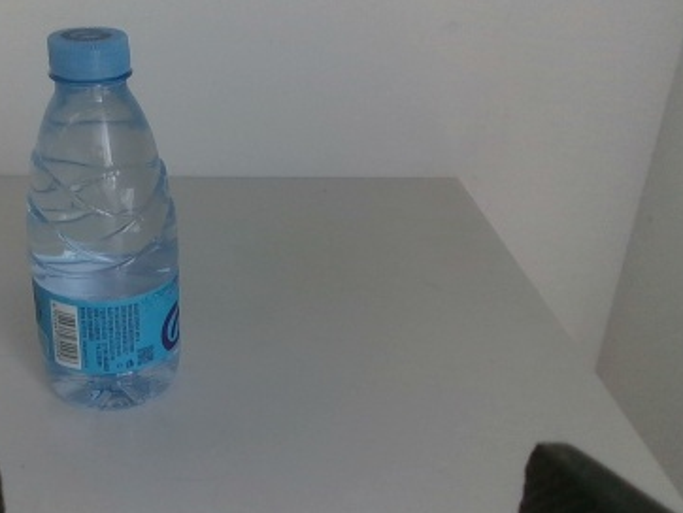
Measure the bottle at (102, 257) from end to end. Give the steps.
Actual size ≈ 16.6 cm
Opposite edges: (94, 30), (108, 408)
Size in the image = √((108 − 94)² + (408 − 30)²) = 378 px
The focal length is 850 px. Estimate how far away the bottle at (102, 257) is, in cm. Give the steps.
Depth = focal length × actual size ÷ size in the image = 850 × 16.6 ÷ 378 = 37.3 cm
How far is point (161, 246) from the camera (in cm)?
37.1
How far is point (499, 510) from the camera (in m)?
0.361
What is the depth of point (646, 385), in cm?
69.4
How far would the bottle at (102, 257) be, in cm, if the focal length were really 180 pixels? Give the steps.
Depth = focal length × actual size ÷ size in the image = 180 × 16.6 ÷ 378 = 7.9 cm
